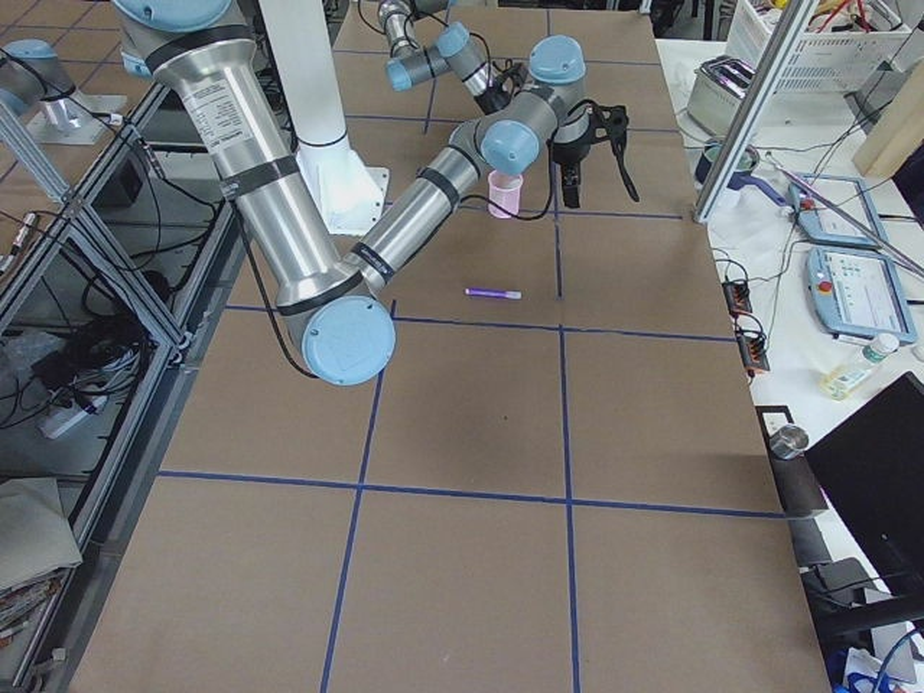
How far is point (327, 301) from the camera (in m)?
0.640
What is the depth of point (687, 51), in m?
2.168
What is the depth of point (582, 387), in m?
1.150
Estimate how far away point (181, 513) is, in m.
0.997
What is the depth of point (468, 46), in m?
1.203
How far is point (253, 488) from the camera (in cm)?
102.2
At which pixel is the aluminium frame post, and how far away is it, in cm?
(757, 107), 115.5 cm
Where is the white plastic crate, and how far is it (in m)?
(842, 44), 1.845 m
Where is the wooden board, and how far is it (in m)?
(900, 127), 1.589 m
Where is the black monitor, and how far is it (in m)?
(871, 467), 0.857 m
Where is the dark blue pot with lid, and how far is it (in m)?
(742, 176), 1.629 m
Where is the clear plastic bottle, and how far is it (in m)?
(836, 384), 1.223 m
